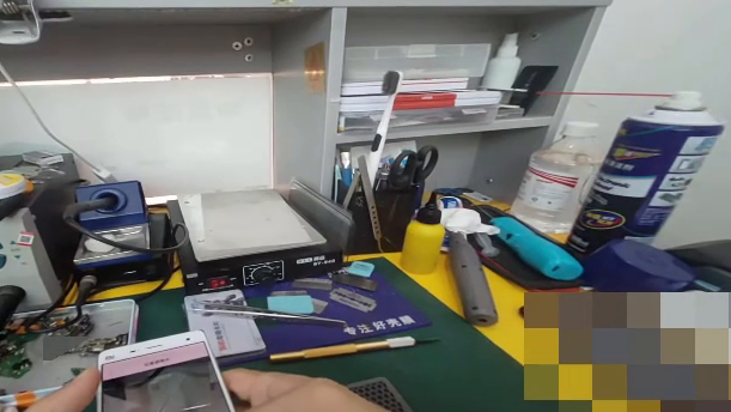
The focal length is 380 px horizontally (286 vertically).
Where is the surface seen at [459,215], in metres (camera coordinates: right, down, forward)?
(0.104, 0.014, 0.512)

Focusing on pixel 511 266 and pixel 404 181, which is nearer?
pixel 404 181

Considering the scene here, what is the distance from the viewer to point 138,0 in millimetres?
262

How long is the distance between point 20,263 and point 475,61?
52.2cm

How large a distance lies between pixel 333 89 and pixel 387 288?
26.6cm

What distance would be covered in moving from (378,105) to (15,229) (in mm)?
370

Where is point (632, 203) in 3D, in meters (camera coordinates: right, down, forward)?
(0.245, -0.006, 0.468)

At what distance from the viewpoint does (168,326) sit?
31.2cm

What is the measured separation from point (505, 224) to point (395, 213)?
135 millimetres

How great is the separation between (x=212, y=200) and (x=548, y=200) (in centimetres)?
40.6

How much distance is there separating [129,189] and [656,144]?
510 millimetres

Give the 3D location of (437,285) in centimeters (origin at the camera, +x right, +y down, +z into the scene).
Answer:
(6.4, 10.3, 42.6)

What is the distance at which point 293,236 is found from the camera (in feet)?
1.258

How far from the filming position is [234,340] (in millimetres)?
298

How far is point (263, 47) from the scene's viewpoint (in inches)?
18.93

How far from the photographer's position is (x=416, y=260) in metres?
0.439

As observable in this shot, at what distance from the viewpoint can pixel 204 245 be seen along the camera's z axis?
1.145 ft

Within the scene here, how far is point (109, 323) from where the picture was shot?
29.7 centimetres

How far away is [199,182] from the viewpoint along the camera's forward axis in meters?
0.537
